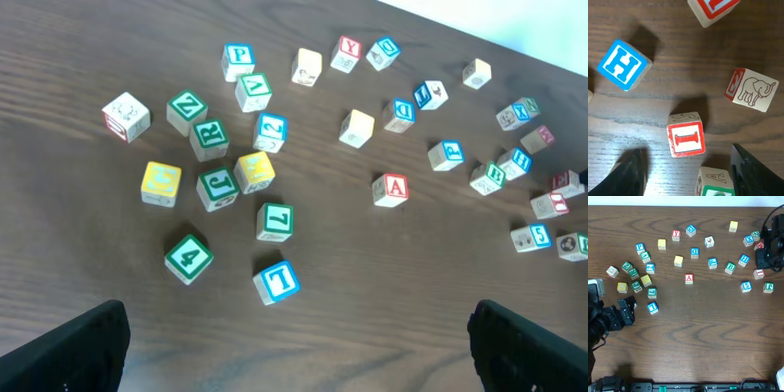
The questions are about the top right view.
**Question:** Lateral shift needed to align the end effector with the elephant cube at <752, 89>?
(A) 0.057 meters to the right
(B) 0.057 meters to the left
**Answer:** A

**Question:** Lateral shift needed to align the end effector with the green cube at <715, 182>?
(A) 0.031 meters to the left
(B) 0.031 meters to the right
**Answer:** B

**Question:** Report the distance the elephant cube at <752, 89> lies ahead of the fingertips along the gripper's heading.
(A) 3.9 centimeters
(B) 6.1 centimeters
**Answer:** B

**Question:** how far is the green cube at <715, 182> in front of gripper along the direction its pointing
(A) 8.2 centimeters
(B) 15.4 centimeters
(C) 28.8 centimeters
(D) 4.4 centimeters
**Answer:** D

